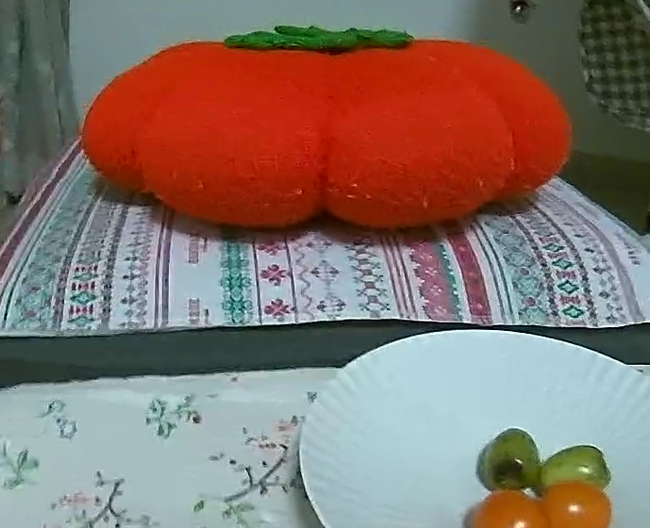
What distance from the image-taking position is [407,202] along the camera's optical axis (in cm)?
43.2

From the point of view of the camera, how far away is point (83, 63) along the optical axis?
5.956 feet

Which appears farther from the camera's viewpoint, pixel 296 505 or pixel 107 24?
pixel 107 24

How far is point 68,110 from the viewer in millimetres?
1747

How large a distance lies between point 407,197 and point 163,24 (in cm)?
157.0

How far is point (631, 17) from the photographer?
111.2cm

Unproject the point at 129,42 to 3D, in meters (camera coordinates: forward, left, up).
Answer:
(1.807, 0.513, 0.621)

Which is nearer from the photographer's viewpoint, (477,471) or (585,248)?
(477,471)

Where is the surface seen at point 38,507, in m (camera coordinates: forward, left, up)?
(0.303, 0.138, -0.112)

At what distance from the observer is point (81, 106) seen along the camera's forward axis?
1.853 m

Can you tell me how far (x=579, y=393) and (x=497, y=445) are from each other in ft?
0.235

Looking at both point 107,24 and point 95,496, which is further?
point 107,24

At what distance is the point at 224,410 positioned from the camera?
0.370 meters

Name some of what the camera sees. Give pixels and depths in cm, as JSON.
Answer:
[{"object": "striped mattress", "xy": [329, 268], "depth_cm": 44.7}, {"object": "white ribbed plate", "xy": [405, 419], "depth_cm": 34.9}, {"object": "big orange pumpkin cushion", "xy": [325, 133], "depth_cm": 42.5}]

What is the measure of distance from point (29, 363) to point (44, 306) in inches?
1.45

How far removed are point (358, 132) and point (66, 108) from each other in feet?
5.024

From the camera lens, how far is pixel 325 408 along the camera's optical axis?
329mm

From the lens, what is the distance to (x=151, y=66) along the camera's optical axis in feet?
1.650
